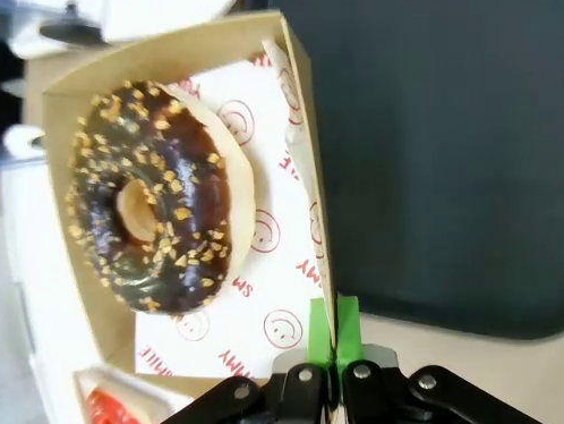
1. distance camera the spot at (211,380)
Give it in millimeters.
171 millimeters.
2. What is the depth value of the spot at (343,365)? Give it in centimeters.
11 centimeters.
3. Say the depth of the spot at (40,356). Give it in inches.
18 inches.
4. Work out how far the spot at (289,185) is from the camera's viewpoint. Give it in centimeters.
15 centimeters.
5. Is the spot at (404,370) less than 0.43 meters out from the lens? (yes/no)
Yes.
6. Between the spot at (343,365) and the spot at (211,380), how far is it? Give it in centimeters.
9 centimeters.
